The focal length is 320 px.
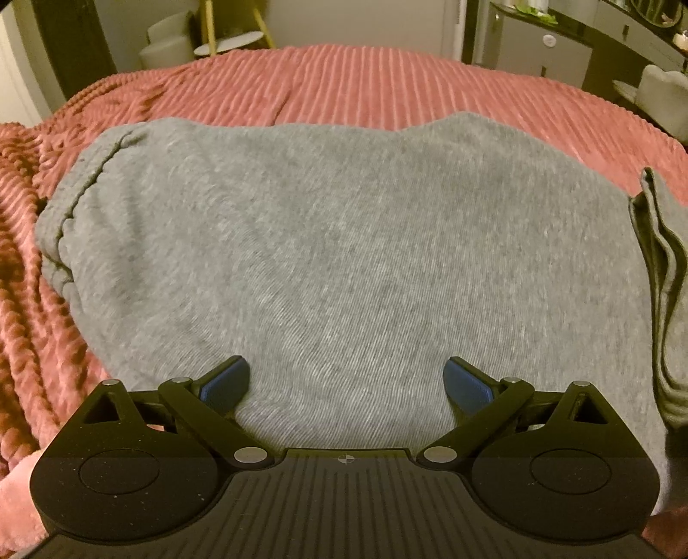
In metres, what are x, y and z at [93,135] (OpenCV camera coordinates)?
(-0.321, -0.193, 0.287)

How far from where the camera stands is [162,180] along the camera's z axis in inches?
7.30

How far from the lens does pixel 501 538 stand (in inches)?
1.40

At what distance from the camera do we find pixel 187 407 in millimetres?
76

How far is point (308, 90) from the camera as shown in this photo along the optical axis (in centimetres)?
31.3

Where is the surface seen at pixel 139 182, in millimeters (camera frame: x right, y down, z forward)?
(-145, -73, 188)

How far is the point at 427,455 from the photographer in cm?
6.0

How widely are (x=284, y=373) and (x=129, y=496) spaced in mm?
102

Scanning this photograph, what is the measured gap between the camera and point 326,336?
15.0 cm

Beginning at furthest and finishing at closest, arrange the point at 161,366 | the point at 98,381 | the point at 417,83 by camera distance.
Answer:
the point at 417,83, the point at 98,381, the point at 161,366

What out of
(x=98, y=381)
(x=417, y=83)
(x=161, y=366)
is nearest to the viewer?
(x=161, y=366)

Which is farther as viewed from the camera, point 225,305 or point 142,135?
point 142,135

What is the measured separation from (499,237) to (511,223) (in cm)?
1.5

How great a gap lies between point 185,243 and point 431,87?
0.29m

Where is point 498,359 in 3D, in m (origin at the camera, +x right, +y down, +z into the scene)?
(0.078, 0.037, 0.147)

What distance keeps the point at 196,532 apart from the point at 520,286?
18.2cm

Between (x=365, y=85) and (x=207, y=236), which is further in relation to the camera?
(x=365, y=85)

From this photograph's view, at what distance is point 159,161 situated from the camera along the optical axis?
192 mm

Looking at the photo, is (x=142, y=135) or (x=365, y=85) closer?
(x=142, y=135)

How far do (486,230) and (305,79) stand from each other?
0.29 m

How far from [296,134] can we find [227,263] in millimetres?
108

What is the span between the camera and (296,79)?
0.33m

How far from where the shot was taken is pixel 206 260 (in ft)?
0.54
